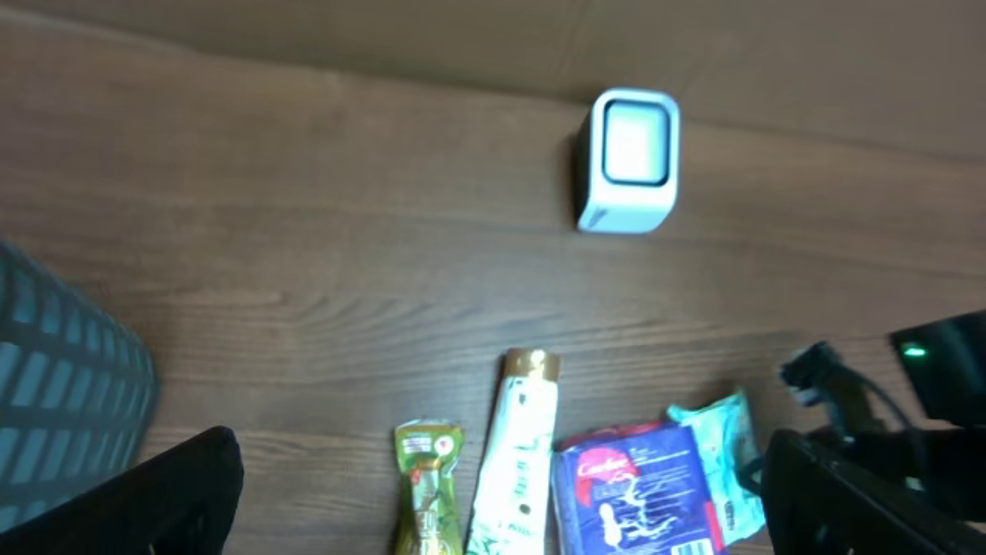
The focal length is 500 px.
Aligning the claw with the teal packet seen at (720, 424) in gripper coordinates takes 210 mm to the right and 255 mm down.
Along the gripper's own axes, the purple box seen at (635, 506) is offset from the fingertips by 112 mm to the right, 264 mm down and 206 mm forward.
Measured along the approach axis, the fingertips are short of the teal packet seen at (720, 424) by 289 mm.
